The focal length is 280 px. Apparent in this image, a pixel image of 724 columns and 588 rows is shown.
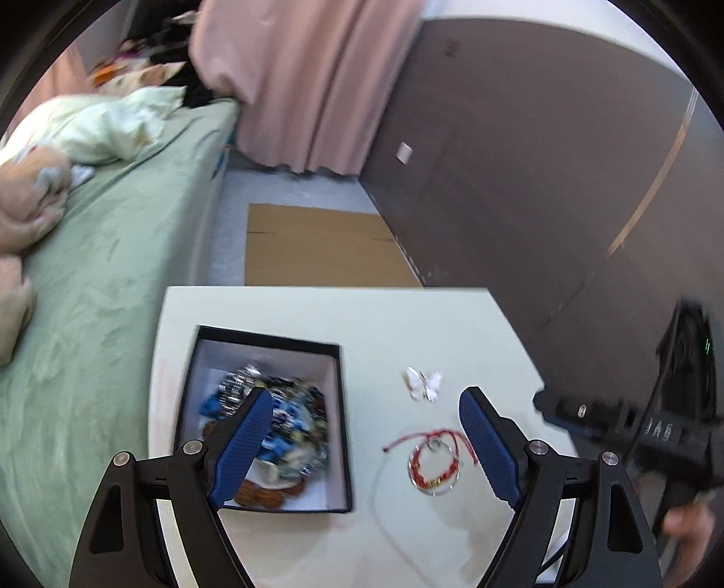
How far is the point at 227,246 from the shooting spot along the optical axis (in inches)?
36.17

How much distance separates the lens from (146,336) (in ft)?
0.673

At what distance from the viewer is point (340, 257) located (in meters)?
1.061

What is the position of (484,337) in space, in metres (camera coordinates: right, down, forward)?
(0.157, 0.030, 0.338)

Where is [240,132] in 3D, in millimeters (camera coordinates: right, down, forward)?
(-642, -945, 1109)

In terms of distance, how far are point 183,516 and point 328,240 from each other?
1.133m

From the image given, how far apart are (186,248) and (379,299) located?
329mm

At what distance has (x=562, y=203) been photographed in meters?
0.536

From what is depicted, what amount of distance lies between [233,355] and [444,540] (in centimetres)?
22.5

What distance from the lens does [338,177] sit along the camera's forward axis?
1.580m

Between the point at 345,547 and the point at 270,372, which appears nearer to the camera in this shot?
the point at 345,547

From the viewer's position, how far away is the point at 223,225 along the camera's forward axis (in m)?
0.987

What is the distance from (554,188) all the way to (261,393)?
791 mm

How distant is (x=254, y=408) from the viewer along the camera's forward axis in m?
0.093

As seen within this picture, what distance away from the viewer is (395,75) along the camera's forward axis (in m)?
1.080

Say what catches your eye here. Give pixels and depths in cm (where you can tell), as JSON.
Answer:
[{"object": "red cord bracelet", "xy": [435, 457]}, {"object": "dark wall", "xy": [543, 181], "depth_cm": 57.5}, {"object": "white butterfly clip", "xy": [424, 383], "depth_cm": 26.2}, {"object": "white table", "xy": [407, 317], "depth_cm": 31.8}]

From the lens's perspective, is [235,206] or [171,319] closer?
[171,319]

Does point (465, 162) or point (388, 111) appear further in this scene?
point (388, 111)
